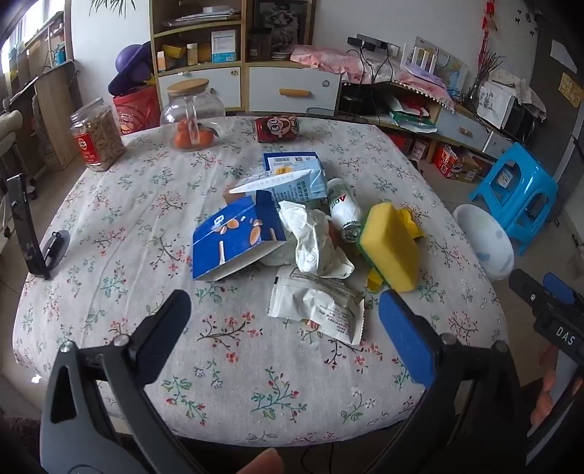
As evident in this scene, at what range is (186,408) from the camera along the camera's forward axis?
13.4 centimetres

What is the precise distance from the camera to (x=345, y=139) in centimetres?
45.8

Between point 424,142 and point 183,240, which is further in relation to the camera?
point 424,142

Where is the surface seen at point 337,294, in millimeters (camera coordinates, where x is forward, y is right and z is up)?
(210, 53, -64)

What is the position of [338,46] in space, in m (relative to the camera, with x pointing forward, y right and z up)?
(0.829, 0.279, 0.921)

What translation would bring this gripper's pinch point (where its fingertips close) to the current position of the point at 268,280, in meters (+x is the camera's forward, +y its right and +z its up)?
(0.104, -0.015, -0.019)

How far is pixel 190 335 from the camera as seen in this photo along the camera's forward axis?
183mm

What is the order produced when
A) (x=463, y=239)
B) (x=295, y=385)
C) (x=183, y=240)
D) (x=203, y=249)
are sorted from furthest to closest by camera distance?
(x=463, y=239), (x=183, y=240), (x=203, y=249), (x=295, y=385)

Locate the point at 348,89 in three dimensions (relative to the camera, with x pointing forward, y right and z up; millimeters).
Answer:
(782, 270, 588)

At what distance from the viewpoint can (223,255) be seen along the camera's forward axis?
0.683 ft

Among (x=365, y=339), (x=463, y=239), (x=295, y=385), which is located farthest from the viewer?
(x=463, y=239)

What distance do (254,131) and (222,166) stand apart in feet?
0.385

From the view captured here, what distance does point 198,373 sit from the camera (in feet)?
0.522

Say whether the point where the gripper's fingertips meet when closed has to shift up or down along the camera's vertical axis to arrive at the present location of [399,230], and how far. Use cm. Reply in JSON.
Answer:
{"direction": "up", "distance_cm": 3.3}

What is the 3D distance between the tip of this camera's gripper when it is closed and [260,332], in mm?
93

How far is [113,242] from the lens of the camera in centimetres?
24.1

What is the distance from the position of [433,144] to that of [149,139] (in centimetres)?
131.8

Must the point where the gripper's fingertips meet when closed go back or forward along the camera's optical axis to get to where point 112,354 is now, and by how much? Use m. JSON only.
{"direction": "back", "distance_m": 0.079}

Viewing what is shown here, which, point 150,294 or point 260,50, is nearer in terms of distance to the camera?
point 150,294

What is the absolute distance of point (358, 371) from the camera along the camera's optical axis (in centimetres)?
17.0

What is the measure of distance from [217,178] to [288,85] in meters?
0.659

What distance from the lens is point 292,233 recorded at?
0.216 m

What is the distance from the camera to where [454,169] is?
0.966m

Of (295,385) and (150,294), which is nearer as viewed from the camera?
(295,385)

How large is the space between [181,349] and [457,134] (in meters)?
1.419

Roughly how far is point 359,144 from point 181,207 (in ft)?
1.254

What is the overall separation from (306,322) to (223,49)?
97.2cm
